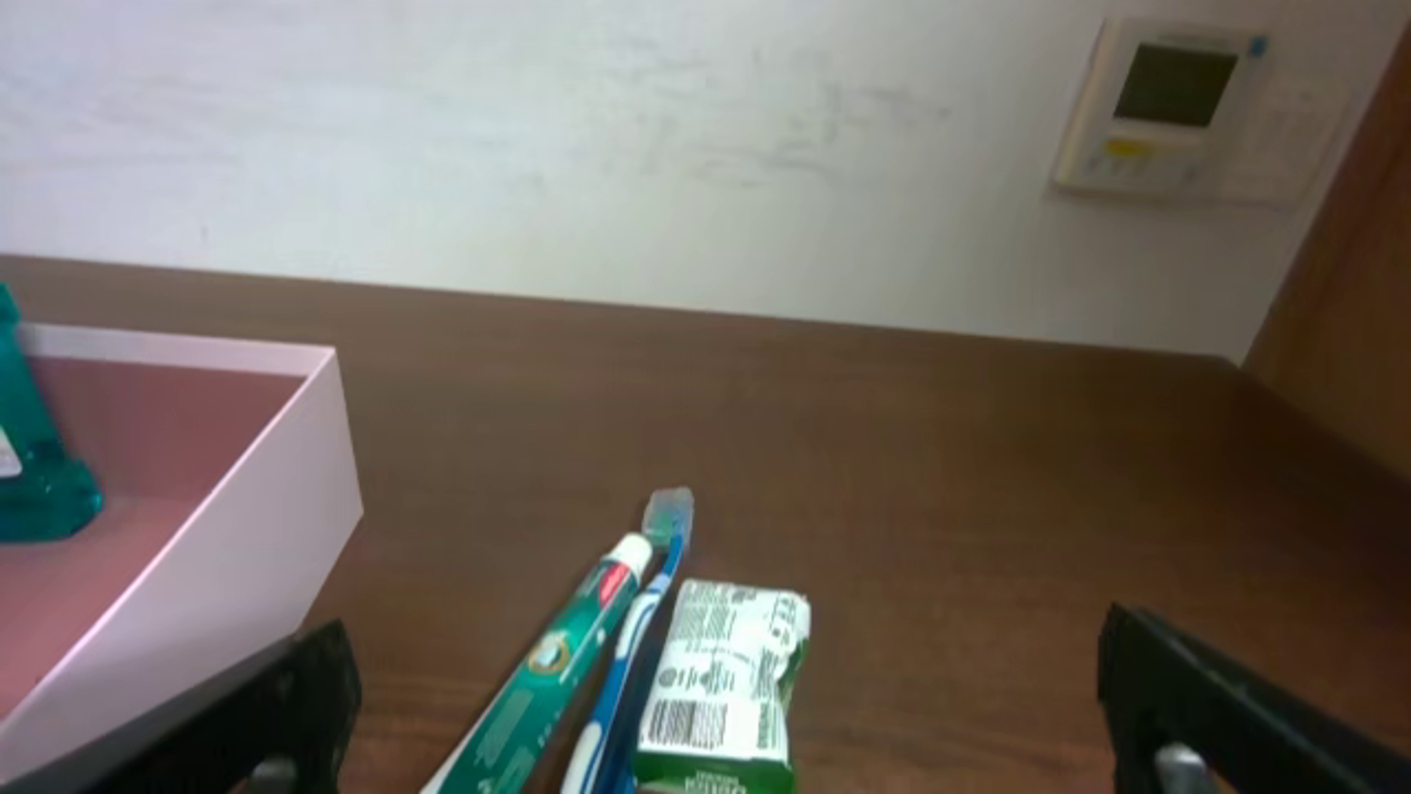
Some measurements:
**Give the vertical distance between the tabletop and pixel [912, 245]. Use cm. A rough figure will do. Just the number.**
8

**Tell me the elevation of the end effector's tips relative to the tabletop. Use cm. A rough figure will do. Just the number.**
17

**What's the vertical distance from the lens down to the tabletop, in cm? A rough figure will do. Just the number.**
25

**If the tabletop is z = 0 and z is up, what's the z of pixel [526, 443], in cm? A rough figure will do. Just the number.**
0

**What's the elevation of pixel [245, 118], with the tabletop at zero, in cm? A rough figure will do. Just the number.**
13

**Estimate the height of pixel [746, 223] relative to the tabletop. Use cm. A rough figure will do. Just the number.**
8

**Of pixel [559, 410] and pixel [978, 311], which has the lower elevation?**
pixel [559, 410]

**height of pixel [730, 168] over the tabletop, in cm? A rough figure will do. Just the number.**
13

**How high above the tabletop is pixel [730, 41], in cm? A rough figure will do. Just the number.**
22

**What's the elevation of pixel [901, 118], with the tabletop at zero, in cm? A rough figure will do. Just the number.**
18

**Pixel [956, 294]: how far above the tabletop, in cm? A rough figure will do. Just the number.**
4

